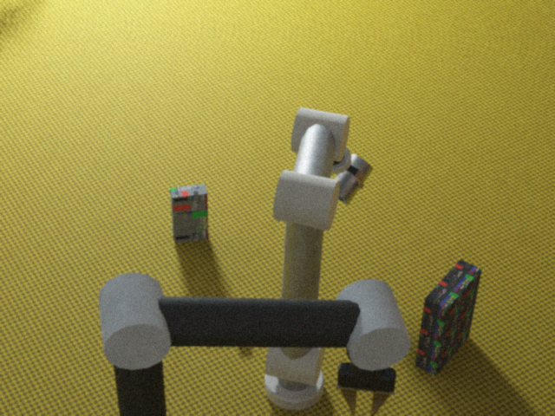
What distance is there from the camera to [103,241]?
9.871ft

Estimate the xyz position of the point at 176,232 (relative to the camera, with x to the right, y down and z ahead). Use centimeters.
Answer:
(-26.2, 6.4, 298.5)

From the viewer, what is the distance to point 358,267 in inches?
116.28

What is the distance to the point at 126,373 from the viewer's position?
1878 mm

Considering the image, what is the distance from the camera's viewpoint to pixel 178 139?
3.338 meters

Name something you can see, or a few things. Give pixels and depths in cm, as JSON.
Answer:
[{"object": "box", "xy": [189, 213], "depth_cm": 295.0}]

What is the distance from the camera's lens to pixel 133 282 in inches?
72.47

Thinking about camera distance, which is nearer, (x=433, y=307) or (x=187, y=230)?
(x=433, y=307)

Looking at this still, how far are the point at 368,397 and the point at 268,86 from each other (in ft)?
4.066

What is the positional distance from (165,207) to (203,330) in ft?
4.272

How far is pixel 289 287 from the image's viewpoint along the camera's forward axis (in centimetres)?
241.9

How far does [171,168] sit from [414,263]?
2.465ft

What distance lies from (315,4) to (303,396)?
172.5 centimetres

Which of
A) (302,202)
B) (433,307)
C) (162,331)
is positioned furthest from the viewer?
(433,307)

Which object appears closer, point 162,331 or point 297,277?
point 162,331

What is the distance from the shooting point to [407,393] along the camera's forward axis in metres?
2.647

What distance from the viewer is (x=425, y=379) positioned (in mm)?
2679

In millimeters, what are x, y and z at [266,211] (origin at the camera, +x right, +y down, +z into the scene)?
(-29, 8, 3110)
